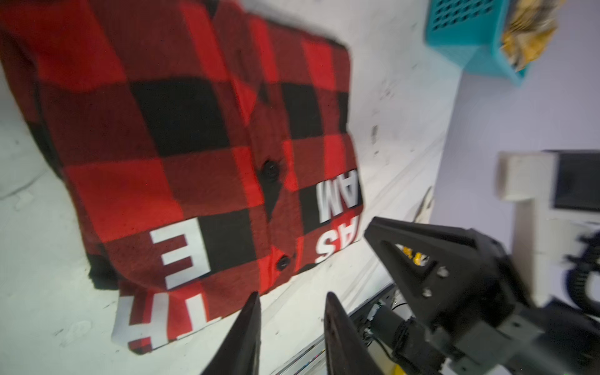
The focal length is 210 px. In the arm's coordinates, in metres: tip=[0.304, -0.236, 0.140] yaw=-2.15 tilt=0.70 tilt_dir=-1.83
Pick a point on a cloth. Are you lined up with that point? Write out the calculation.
Cloth: pixel (182, 102)
Where the gripper would land if lowered straight down: (233, 243)
Offset right in the picture ≈ -0.020 m
Offset up in the picture ≈ 0.085 m
Picture right, in the arm's axes = (cos(yaw), sin(yaw)) = (cos(-2.15), sin(-2.15)) = (-0.547, -0.837)
Picture up, in the arm's axes = (-sin(yaw), cos(yaw)) = (0.837, -0.547)
Move = offset right · picture right + offset up · picture up = -0.020 · (-0.547, -0.837) + 0.085 · (0.837, -0.547) = (0.082, -0.030) m
Goal = tip + move = (0.304, -0.236) + (0.082, -0.030) = (0.386, -0.266) m
Distance to move = √(0.082² + (-0.030)²) = 0.087 m
Lined up (within 0.02 m)? 0.087 ≥ 0.02, so no
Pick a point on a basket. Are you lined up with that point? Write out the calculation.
Basket: pixel (465, 24)
Where the gripper would land if lowered straight down: (233, 243)
Offset right in the picture ≈ 0.359 m
Offset up in the picture ≈ 0.204 m
Picture right, in the arm's axes = (cos(yaw), sin(yaw)) = (cos(-2.15), sin(-2.15)) = (-0.547, -0.837)
Picture up, in the arm's axes = (-sin(yaw), cos(yaw)) = (0.837, -0.547)
Move = offset right · picture right + offset up · picture up = 0.359 · (-0.547, -0.837) + 0.204 · (0.837, -0.547) = (-0.026, -0.412) m
Goal = tip + move = (0.304, -0.236) + (-0.026, -0.412) = (0.278, -0.648) m
Distance to move = √((-0.026)² + (-0.412)²) = 0.413 m
Lined up (within 0.02 m)? 0.413 ≥ 0.02, so no
